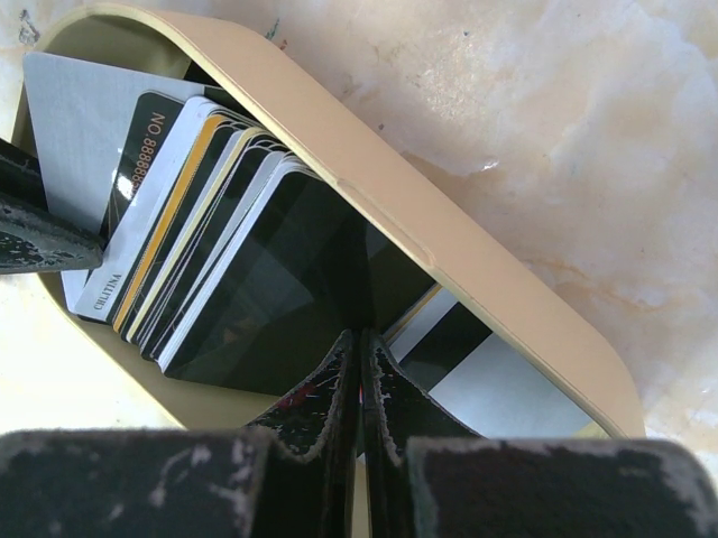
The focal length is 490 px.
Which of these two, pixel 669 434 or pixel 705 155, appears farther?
pixel 669 434

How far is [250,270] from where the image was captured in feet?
0.415

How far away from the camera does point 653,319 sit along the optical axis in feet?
0.405

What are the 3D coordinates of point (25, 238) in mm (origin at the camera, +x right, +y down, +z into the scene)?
(-79, -7, 116)

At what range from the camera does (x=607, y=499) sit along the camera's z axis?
0.099ft

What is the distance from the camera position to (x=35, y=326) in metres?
0.248

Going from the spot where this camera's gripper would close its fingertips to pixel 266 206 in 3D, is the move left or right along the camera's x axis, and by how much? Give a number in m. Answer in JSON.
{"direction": "left", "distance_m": 0.023}

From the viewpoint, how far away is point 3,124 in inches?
7.96

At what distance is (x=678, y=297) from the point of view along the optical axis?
0.119 meters

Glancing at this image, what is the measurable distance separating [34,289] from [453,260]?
0.223m

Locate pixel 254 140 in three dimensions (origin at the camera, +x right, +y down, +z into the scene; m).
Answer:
(-0.023, -0.029, 0.109)

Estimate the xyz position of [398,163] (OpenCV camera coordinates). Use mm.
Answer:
(10, -26, 120)

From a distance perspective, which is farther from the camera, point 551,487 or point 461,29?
point 461,29

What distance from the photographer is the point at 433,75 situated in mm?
125

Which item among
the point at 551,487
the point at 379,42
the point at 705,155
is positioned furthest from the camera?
the point at 379,42

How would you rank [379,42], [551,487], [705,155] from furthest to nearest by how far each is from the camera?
[379,42], [705,155], [551,487]

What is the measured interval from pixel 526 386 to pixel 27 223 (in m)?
0.133

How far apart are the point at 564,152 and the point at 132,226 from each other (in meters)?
0.112

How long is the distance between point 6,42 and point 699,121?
0.228 metres

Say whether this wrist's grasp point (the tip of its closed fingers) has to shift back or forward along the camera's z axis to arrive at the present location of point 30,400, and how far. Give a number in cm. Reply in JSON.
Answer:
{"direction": "forward", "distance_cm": 12.9}

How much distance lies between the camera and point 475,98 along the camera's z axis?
12.3cm

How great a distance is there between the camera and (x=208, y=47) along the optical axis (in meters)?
0.103

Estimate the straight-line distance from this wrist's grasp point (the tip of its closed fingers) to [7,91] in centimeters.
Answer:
17.3

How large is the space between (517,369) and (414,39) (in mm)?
92

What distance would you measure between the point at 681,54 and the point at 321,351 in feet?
0.379

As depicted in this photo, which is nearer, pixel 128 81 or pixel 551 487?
pixel 551 487

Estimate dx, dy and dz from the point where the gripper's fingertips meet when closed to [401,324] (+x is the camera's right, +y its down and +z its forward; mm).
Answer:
(12, -5, -8)
